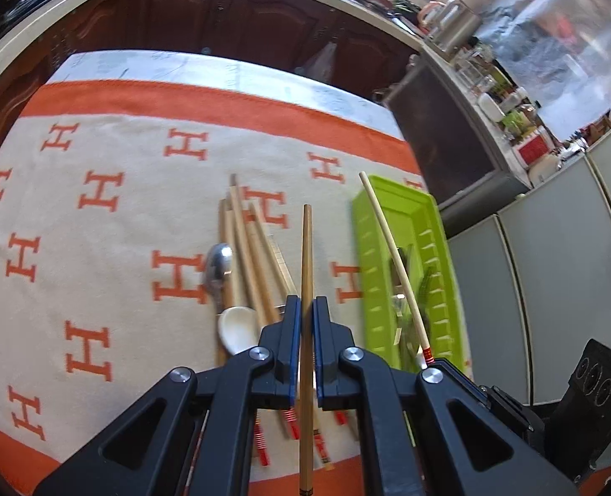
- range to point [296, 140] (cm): 31.2
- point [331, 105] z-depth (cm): 39.0
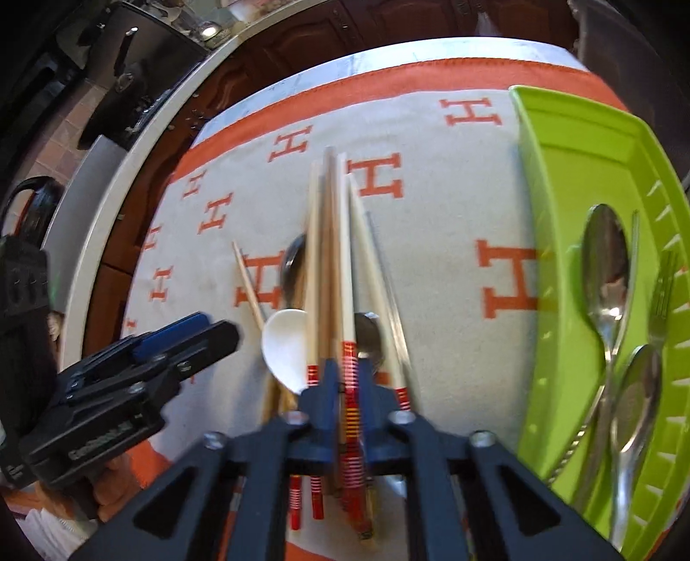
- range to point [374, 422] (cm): 7.5
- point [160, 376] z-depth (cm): 9.2
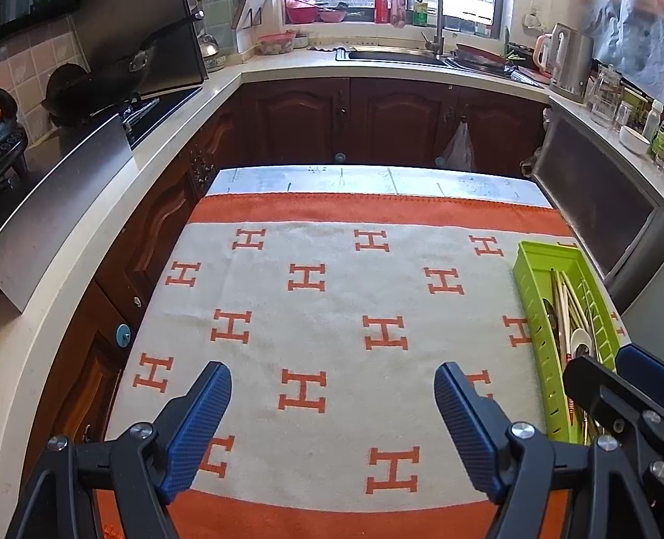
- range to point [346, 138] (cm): 102.9
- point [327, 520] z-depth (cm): 21.3
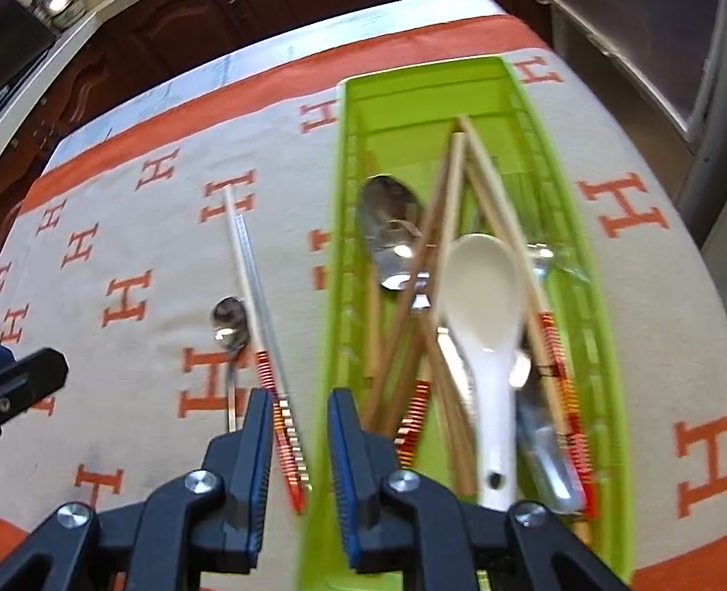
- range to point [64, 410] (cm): 24.1
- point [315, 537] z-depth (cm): 13.4
